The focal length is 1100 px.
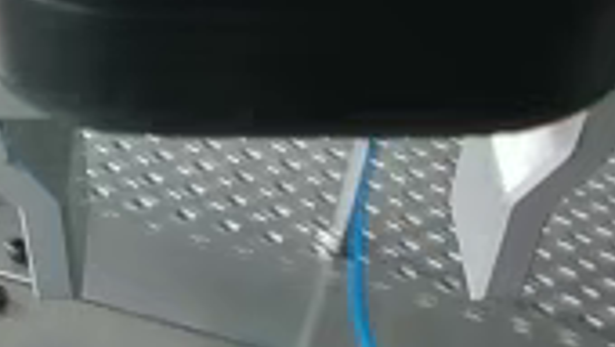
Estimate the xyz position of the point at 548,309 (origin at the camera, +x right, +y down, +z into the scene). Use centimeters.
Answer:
(10.4, 5.9, 48.9)

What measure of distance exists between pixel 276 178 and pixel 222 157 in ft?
0.094

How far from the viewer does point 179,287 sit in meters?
0.445

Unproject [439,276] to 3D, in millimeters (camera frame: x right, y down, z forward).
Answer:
(58, 46, 491)

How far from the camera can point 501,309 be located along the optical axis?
481 millimetres

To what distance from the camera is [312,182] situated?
20.80 inches

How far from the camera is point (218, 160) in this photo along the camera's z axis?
0.526 metres

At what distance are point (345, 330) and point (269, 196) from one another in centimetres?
9.0

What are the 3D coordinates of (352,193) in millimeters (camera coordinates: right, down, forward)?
(19, 9, 481)

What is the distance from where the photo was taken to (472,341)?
0.459 metres

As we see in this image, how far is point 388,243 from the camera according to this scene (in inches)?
19.78

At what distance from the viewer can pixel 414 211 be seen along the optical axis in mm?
527

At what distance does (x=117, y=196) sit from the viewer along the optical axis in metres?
0.485

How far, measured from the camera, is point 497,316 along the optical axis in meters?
0.477
